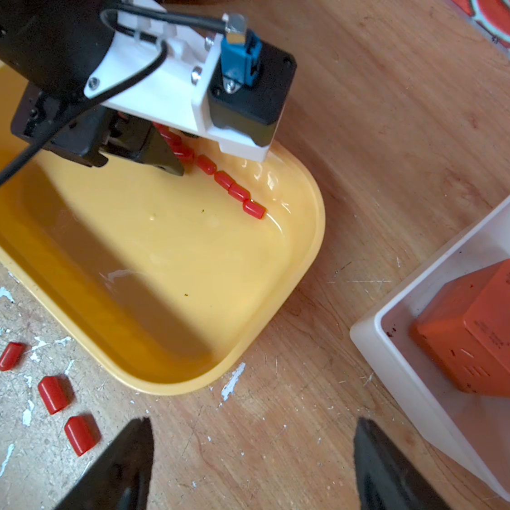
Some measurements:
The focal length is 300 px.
Quick check: the orange block at (497, 329) or the white bin at (365, 329), which is closer to the claw? The white bin, it's closer.
